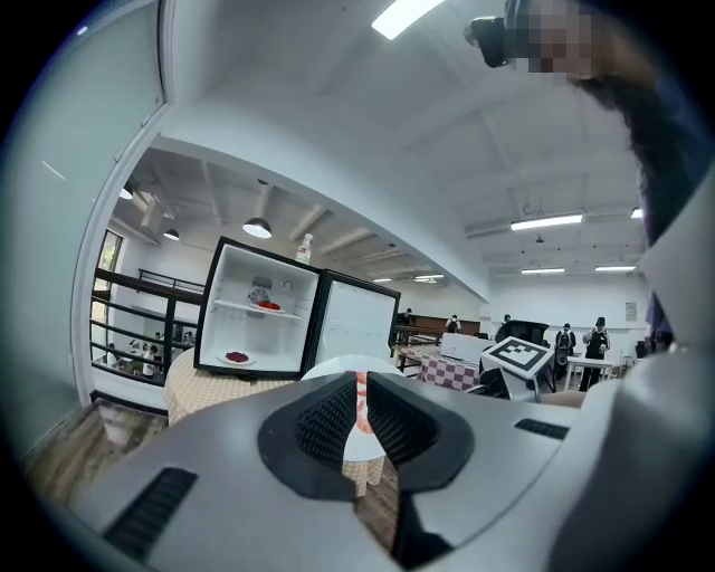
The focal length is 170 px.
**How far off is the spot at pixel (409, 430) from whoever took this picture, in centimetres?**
6.3

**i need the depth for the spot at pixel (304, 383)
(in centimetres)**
8.6

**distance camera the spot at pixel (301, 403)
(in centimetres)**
6.5

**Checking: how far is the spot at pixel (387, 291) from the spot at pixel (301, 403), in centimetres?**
77.3

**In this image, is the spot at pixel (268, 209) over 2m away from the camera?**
Yes.

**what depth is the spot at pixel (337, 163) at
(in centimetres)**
166.8

